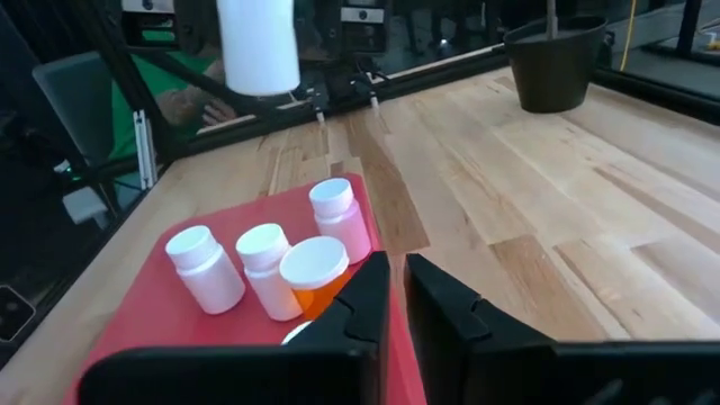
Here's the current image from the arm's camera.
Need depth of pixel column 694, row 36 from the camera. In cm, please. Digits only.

296.5

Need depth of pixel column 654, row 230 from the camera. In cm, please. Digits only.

28.0

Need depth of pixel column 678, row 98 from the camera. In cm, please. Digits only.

41.0

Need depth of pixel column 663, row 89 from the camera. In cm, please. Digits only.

43.1

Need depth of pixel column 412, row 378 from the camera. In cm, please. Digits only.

22.2

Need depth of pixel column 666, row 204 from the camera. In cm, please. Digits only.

29.9

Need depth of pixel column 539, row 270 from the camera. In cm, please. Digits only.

27.4

